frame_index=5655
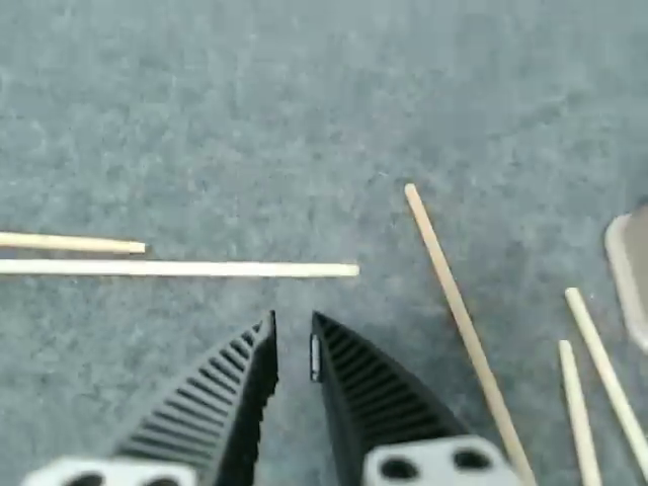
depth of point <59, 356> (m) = 0.19
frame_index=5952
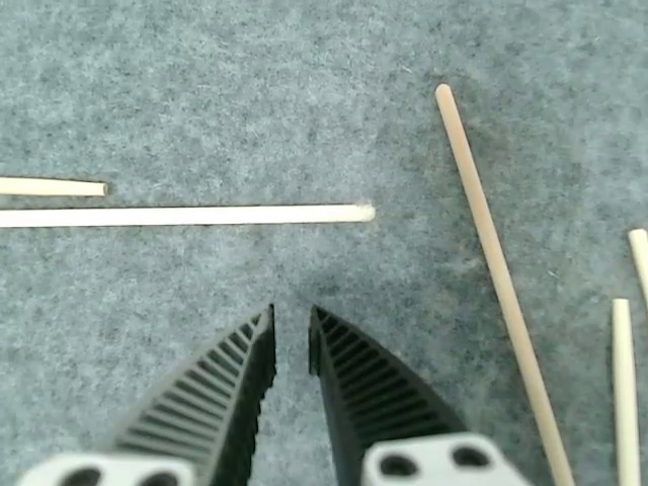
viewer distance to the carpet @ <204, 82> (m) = 0.19
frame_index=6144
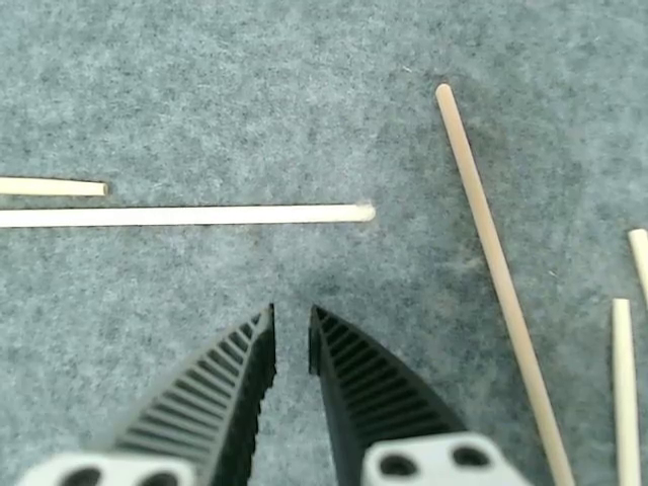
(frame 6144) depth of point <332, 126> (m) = 0.19
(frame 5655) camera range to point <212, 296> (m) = 0.20
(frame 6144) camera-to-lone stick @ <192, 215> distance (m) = 0.18
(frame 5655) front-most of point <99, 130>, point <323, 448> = point <323, 448>
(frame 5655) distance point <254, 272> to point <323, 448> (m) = 0.08
